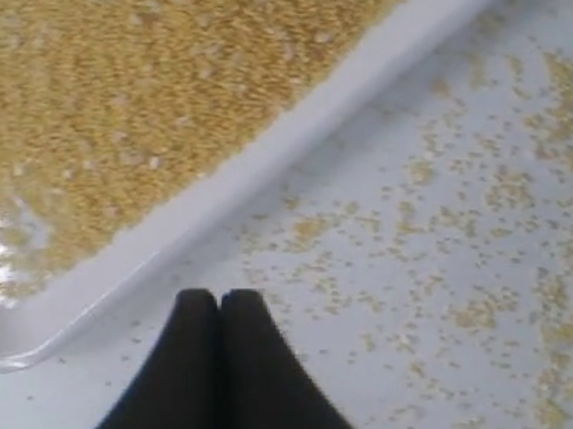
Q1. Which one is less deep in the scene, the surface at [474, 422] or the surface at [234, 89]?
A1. surface at [234, 89]

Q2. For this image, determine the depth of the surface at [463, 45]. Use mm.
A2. 237

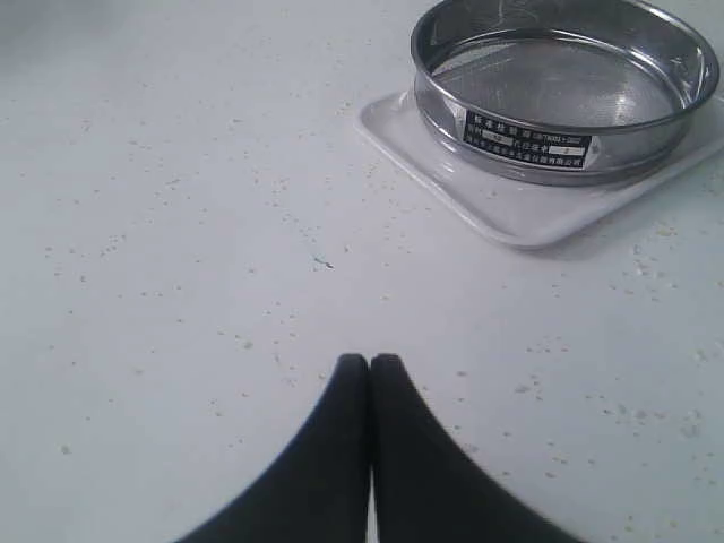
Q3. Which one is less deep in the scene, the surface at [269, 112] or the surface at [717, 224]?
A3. surface at [717, 224]

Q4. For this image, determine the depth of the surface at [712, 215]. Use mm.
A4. 339

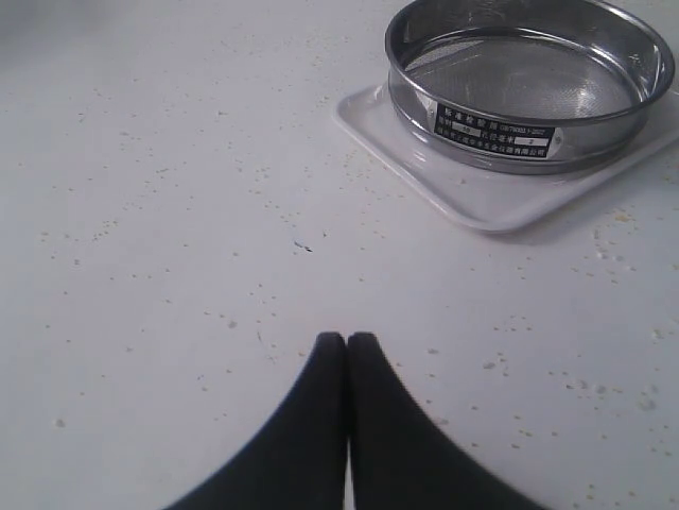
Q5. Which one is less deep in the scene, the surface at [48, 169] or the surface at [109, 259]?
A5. surface at [109, 259]

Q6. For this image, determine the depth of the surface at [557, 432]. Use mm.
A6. 228

